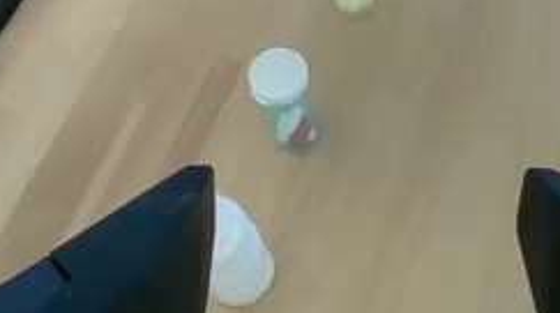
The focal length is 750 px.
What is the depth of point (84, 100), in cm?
59.0
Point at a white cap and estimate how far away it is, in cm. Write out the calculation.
Location: (280, 65)
Opposite edges: (250, 77), (307, 77)
Size in the image = 307 - 250 = 57 px
Real size: about 2.6 cm
Distance = focal length * real size / size in the image = 750 * 2.6 / 57 = 34.2 cm
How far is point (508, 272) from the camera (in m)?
0.335
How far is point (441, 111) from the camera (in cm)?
38.1
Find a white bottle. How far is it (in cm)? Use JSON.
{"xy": [243, 270], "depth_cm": 31.5}
